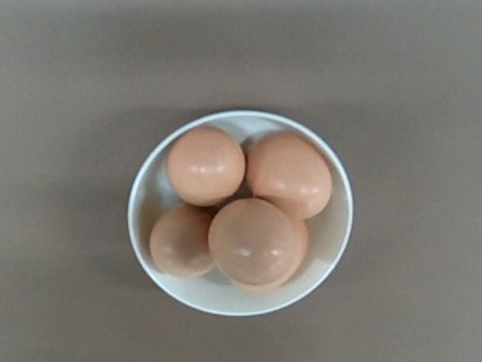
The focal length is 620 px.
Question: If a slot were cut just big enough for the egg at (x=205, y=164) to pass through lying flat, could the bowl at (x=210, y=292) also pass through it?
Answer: no

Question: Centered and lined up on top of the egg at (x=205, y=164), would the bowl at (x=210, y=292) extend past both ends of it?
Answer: yes

